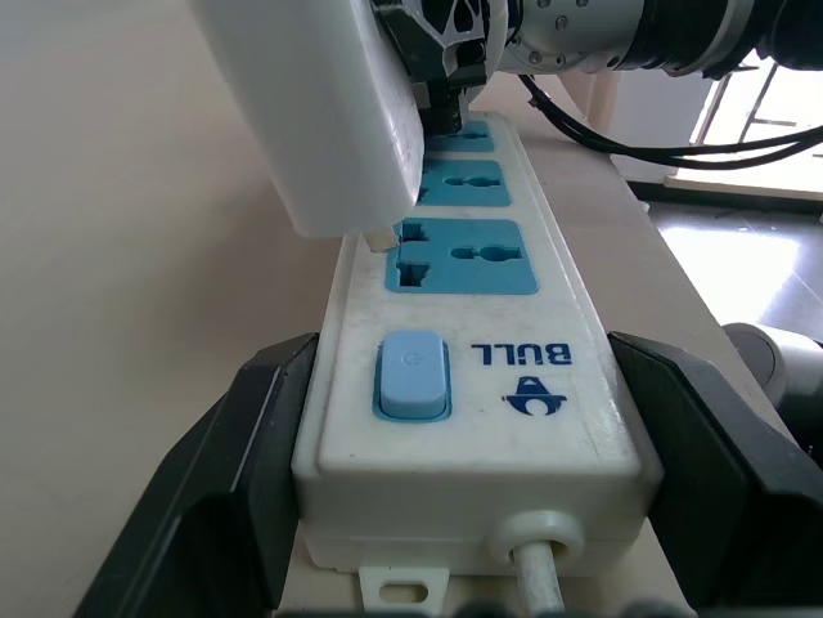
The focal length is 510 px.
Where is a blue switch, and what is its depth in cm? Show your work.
Pixel: (412, 375)
Endpoints: (377, 374), (447, 376)
Apparent span = √((447 − 377)² + (376 − 374)²) = 70 px
True span ≈ 1.1 cm
Depth = focal length × true span ÷ apparent span = 510 × 1.1 ÷ 70 = 8.0 cm
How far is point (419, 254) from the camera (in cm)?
11.8
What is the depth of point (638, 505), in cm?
7.6
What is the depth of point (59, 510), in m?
0.09
